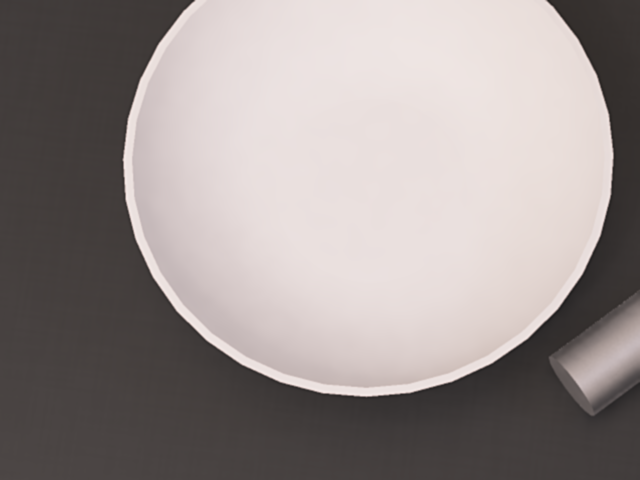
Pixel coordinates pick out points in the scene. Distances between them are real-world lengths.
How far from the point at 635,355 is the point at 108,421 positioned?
19.6cm

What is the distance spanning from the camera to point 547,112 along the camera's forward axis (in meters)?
1.036

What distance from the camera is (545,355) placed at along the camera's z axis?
3.381 ft

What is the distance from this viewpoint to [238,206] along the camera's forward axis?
104.7 centimetres

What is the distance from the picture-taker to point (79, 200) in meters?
1.057

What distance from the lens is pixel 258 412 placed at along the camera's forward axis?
1030 mm

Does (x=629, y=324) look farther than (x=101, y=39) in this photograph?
No

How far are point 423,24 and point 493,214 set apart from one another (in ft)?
0.254

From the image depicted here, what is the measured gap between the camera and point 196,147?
41.06 inches

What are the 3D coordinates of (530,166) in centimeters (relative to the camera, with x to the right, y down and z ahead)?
(7.9, -2.7, 103.9)

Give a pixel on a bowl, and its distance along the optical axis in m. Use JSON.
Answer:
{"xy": [368, 182], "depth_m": 1.048}

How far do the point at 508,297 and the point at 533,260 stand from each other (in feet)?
0.055

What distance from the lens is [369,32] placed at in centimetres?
105.7

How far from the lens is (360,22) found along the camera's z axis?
105.6 centimetres

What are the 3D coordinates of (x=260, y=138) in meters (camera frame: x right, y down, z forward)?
(-0.023, -0.038, 1.055)

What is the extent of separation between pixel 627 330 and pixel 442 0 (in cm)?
14.5
